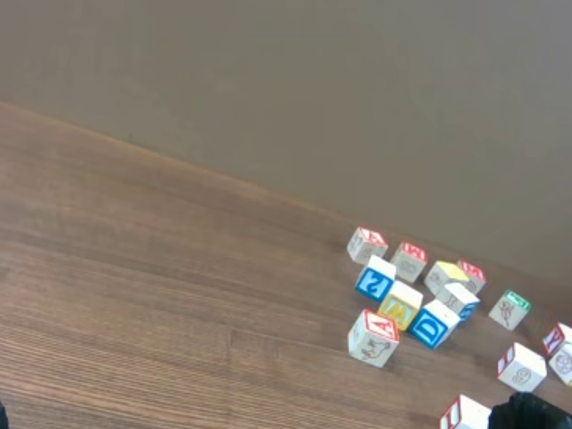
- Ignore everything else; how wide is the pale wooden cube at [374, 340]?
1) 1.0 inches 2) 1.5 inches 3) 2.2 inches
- 2
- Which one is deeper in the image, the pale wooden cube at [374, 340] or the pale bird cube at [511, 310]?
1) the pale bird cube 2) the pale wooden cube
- 1
